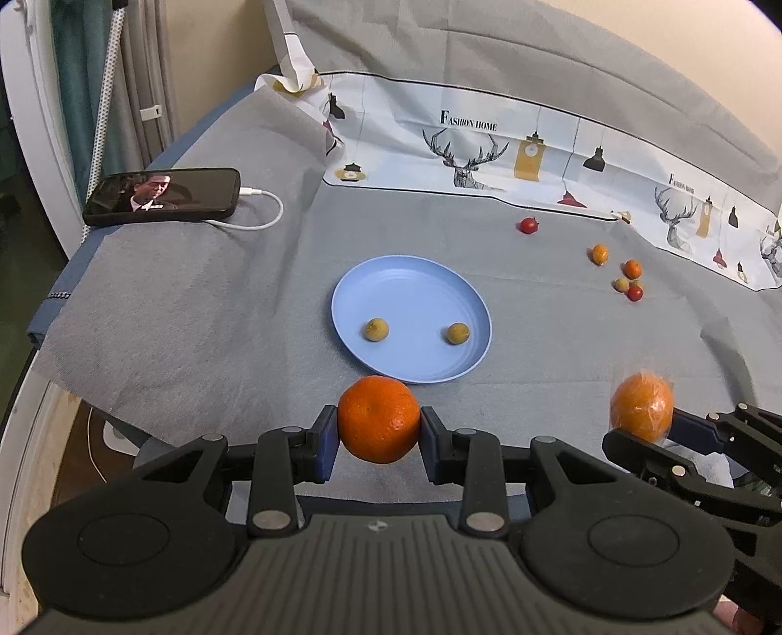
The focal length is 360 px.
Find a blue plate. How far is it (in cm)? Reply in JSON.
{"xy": [391, 288], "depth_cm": 47.6}
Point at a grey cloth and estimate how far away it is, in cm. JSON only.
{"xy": [195, 318], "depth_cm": 25.9}
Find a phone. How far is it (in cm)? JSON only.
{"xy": [162, 195], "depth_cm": 28.8}
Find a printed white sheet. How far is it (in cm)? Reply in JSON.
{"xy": [488, 146], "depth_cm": 68.5}
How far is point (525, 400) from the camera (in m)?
0.408
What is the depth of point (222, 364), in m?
0.276
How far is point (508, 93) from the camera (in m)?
0.601
